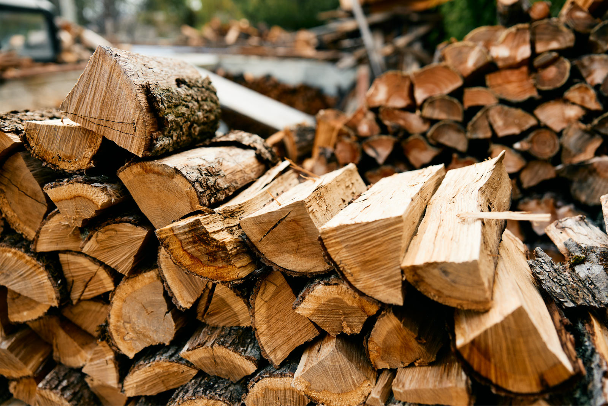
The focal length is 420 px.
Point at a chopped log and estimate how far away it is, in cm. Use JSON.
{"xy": [513, 330], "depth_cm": 53.0}
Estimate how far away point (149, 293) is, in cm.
82.6
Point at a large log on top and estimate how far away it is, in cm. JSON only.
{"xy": [143, 102], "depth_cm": 70.3}
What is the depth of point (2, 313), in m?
1.001
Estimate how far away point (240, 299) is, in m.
0.790
